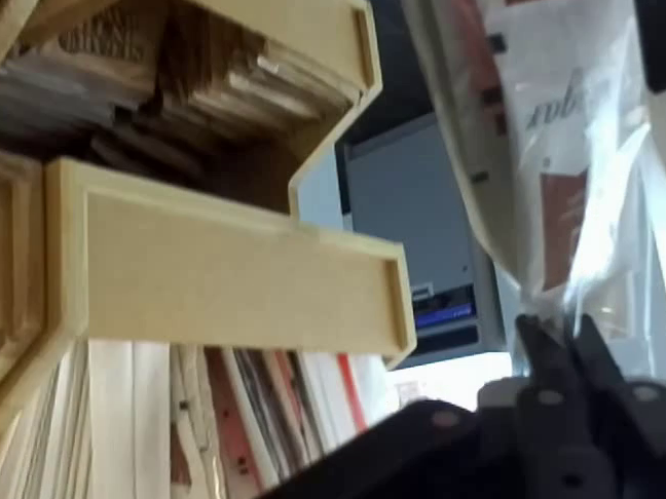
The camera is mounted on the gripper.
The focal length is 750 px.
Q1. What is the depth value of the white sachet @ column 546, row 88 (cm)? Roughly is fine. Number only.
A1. 13

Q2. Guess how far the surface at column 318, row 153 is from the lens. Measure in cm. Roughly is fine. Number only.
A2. 37

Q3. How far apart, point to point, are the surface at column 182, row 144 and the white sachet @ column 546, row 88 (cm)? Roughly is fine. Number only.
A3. 27

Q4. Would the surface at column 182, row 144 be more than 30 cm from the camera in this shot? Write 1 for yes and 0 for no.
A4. 1

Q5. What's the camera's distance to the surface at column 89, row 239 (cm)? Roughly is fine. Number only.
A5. 22

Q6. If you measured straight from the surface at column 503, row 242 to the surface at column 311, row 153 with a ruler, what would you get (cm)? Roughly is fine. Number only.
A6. 24

